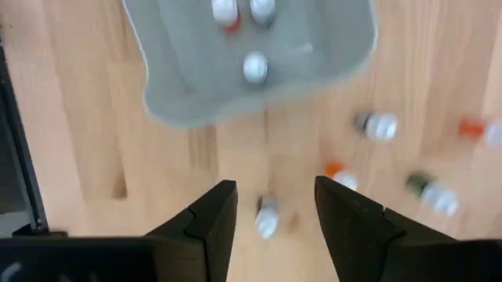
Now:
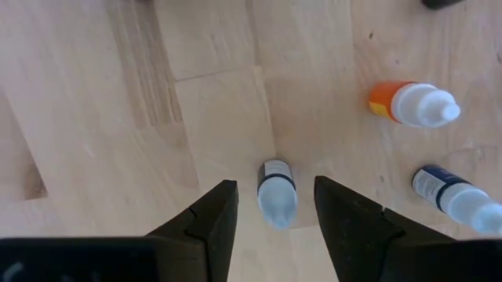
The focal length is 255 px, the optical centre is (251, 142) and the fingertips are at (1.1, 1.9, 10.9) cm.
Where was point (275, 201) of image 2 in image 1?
[266, 221]
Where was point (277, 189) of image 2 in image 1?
[268, 214]
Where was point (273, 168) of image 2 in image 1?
[267, 200]
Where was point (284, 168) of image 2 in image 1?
[273, 201]
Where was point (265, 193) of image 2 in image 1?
[261, 216]
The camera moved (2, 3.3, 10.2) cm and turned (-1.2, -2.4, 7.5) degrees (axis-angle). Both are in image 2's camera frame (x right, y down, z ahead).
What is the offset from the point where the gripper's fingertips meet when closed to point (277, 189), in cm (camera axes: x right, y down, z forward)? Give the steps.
In image 1: (268, 214)
Lens distortion: small
Without the rotation = (268, 214) rotated by (1.2, 2.4, -7.5) degrees = (288, 205)
Shift in y = 205 − 189 = 16 px
Pixels from centre = 205 − 142 = 63 px
Depth = (focal length × move down − pixels from centre × move ahead) ÷ shift = (255 × 3.3 − 63 × 10.2) ÷ 16 = (841.5 − 642.6) ÷ 16 = 198.9 ÷ 16 = 12.4 cm
Right of the camera = (x − centre x) × depth ÷ focal length = (277 − 251) × 12.4 ÷ 255 = 1.3 cm
Down from the camera = (y − centre y) × depth ÷ focal length = (189 − 142) × 12.4 ÷ 255 = 2.3 cm
Offset = (right, down, depth) − fingertips = (1.3, 2.3, 12.4) − (1.1, 1.9, 10.9) = (0.2, 0.4, 1.5) cm
Is that point where the fingertips would close? maybe
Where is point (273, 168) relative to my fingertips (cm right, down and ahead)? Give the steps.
In image 1: (267, 200)
Lens distortion: small, but the parallax is too slight for a reliable depth
Depth ≈ 13.3 cm
Right of the camera = (x − centre x) × depth ÷ focal length = (273 − 251) × 13.3 ÷ 255 = 1.1 cm
Down from the camera = (y − centre y) × depth ÷ focal length = (168 − 142) × 13.3 ÷ 255 = 1.4 cm
Offset = (right, down, depth) − fingertips = (1.1, 1.4, 13.3) − (1.1, 1.9, 10.9) = (0.0, -0.5, 2.4) cm
Is that point where the fingertips would close? no
